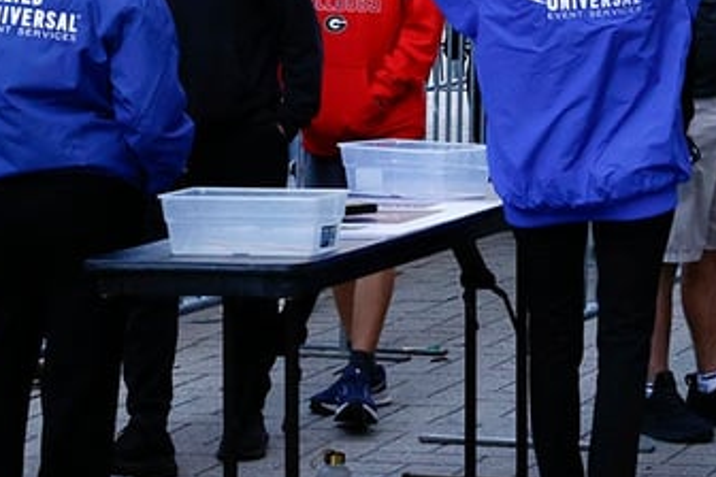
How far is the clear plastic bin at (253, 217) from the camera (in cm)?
545.3
